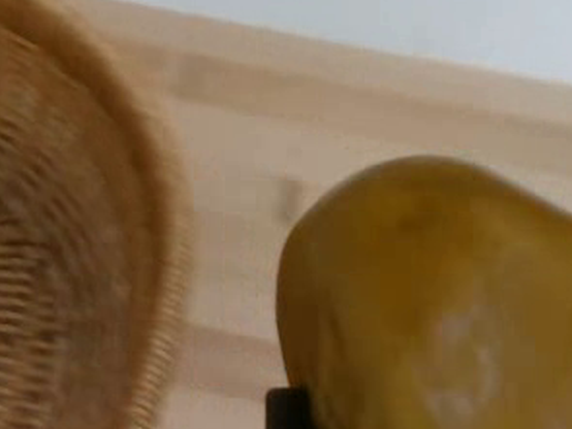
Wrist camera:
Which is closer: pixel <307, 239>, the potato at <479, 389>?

potato at <479, 389>

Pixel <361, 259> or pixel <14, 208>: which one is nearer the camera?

pixel <361, 259>

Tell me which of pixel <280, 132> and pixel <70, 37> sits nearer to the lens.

pixel <70, 37>

